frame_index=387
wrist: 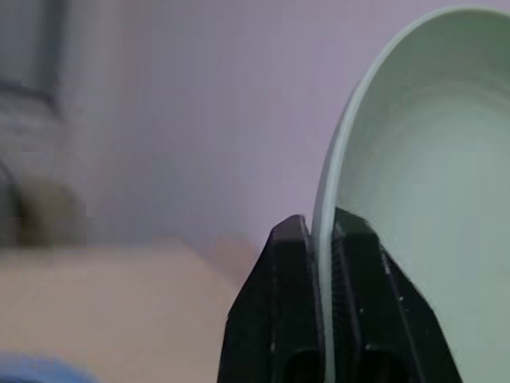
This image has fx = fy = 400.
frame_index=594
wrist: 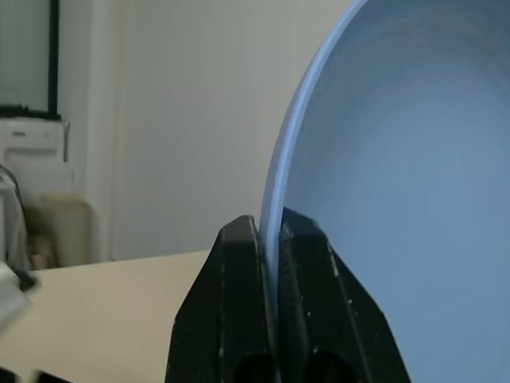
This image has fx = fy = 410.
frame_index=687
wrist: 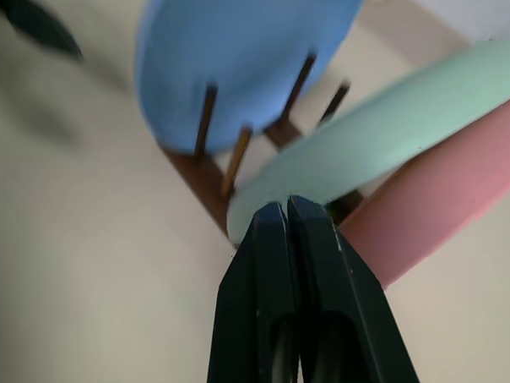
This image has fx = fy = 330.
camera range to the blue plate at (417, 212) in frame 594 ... 14cm
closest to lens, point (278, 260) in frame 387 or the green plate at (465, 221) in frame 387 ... point (278, 260) in frame 387
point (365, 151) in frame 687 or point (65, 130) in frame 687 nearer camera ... point (365, 151) in frame 687
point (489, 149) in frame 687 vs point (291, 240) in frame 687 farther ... point (489, 149) in frame 687
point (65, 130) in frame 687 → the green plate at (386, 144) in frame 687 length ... 27cm
